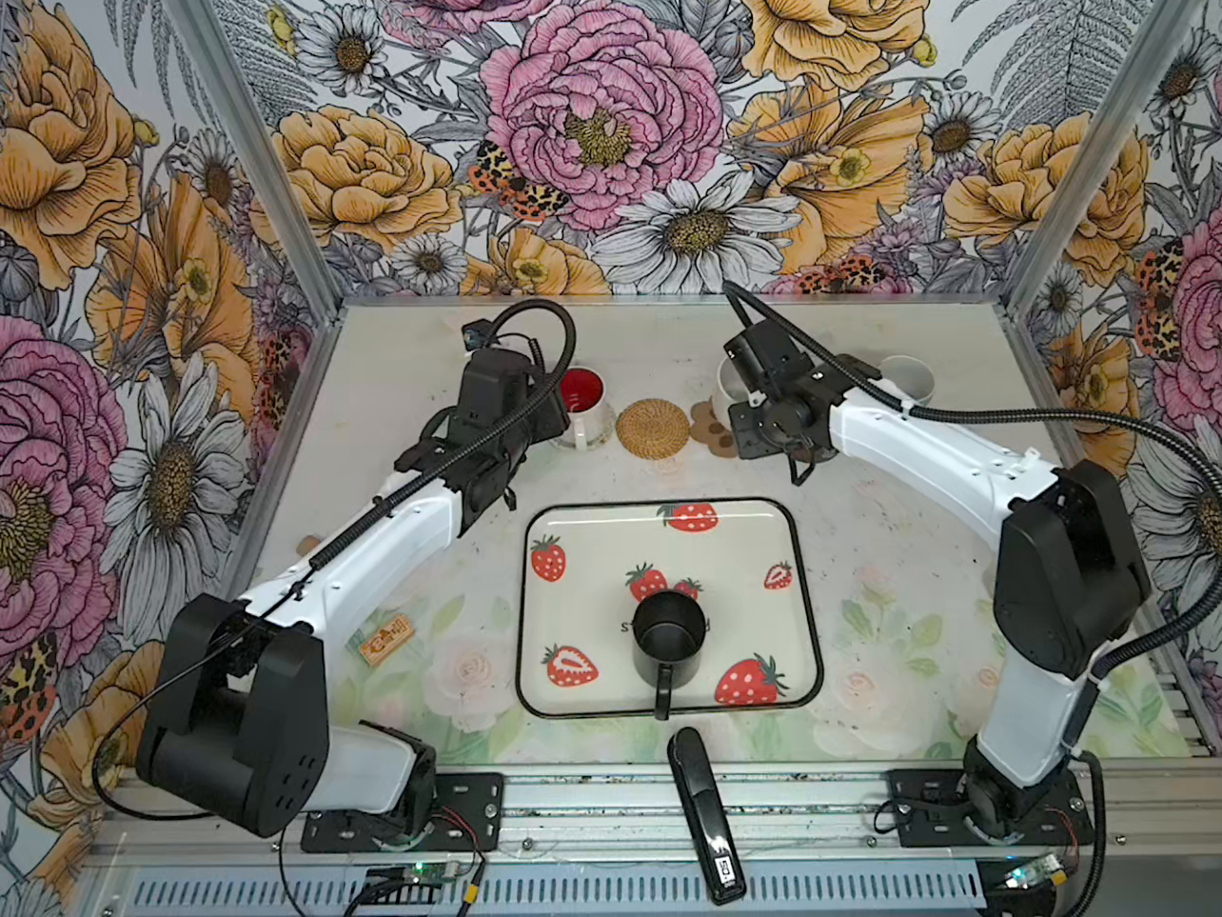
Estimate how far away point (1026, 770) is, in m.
0.623
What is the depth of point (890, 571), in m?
0.934
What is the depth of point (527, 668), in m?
0.844
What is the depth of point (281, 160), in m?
1.074
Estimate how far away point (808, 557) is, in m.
0.945
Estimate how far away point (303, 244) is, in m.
1.166
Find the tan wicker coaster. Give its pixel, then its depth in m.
(654, 429), 1.070 m
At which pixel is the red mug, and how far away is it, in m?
(588, 409), 0.992 m
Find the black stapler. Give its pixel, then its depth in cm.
(702, 800), 71.6 cm
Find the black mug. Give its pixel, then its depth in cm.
(668, 628), 86.7 cm
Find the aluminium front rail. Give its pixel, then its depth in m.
(545, 809), 0.766 m
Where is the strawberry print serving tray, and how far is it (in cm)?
(586, 566), 93.1 cm
